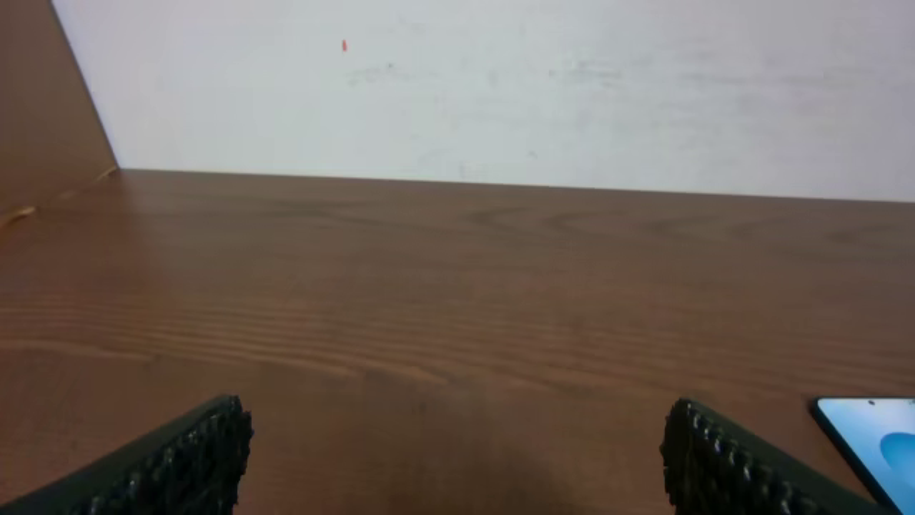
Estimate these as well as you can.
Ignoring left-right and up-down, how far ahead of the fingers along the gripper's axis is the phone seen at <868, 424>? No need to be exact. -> 14 cm.
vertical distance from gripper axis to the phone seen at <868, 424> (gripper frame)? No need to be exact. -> 14 cm down.
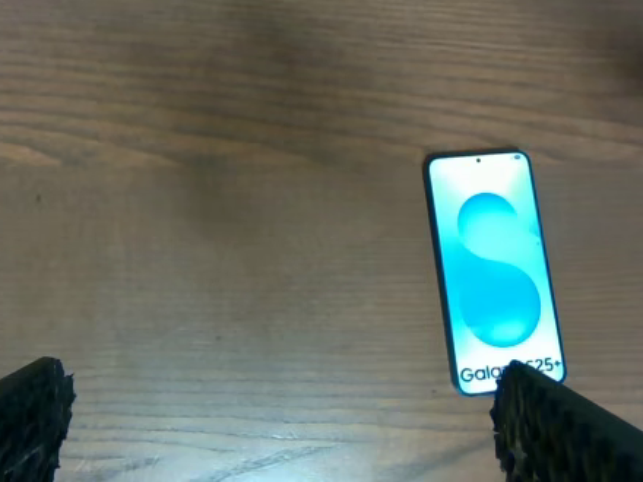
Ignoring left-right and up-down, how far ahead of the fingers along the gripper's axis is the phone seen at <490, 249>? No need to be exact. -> 20 cm.
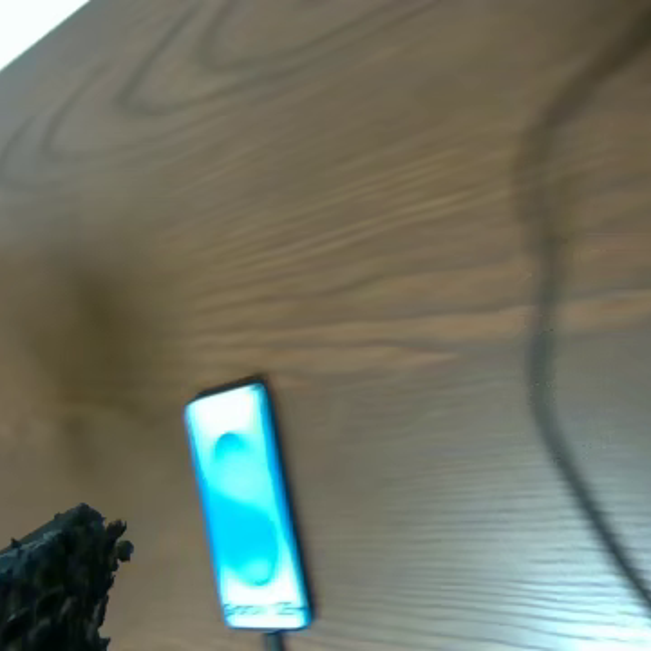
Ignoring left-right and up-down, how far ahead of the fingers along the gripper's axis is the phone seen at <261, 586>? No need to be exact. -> 20 cm.
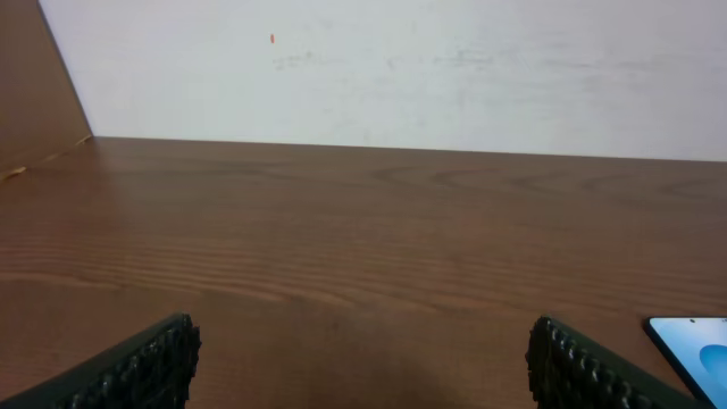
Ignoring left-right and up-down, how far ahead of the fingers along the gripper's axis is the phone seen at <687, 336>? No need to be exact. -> 14 cm.
